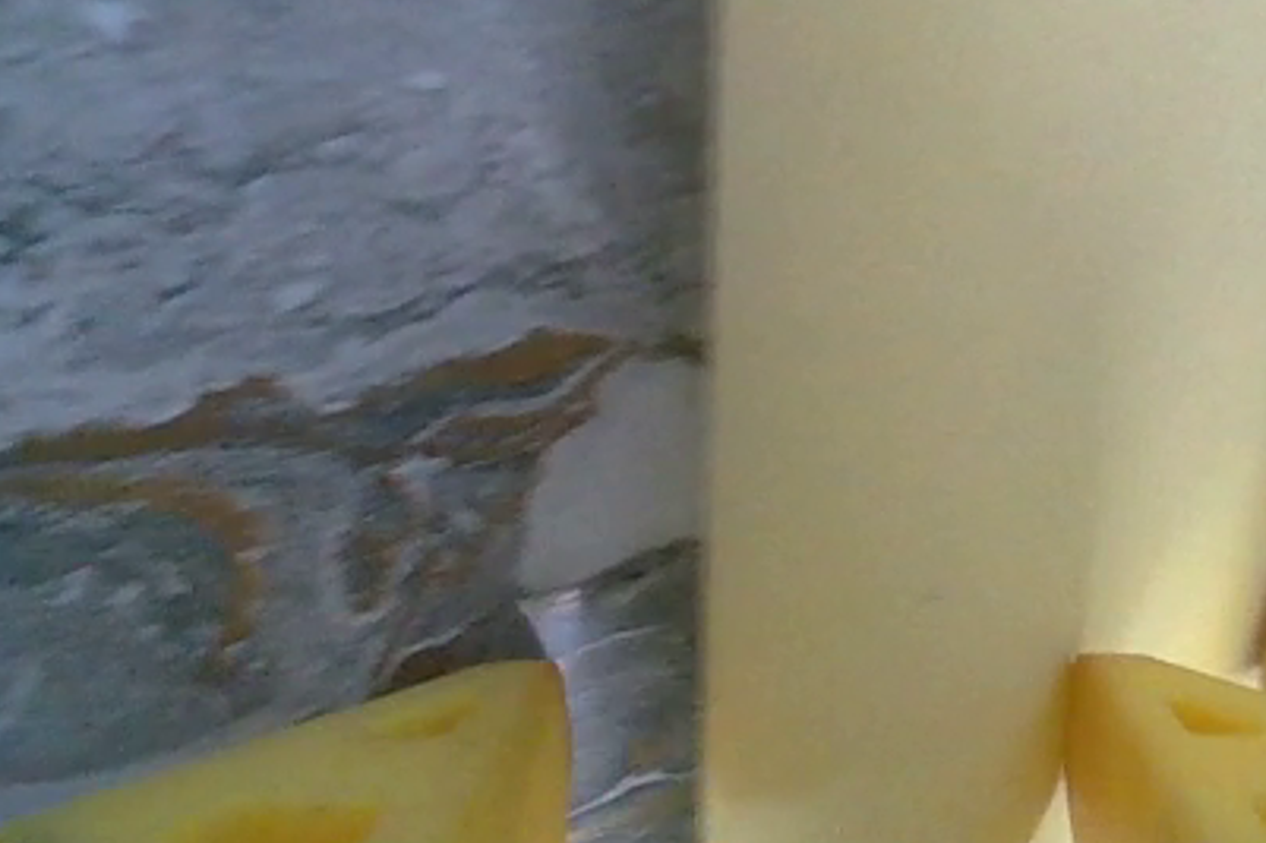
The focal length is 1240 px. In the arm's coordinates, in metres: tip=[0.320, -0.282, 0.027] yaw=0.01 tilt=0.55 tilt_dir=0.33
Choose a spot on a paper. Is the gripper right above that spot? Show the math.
Paper: pixel (1128, 134)
Where the gripper would land: (753, 662)
Offset right in the image ≈ 0.032 m
Offset up in the image ≈ 0.042 m
Image right, in the arm's axes = (cos(yaw), sin(yaw)) = (cos(0.01), sin(0.01)) = (1.000, 0.010)
Image up, in the arm's axes = (-sin(yaw), cos(yaw)) = (-0.010, 1.000)
Move = offset right × image right + offset up × image up = 0.032 × (1.000, 0.010) + 0.042 × (-0.010, 1.000) = (0.032, 0.042) m
New position = tip + move = (0.320, -0.282) + (0.032, 0.042) = (0.352, -0.240) m
Distance to move = √(0.032² + 0.042²) = 0.053 m
Lined up (within 0.02 m)? 0.053 ≥ 0.02, so no
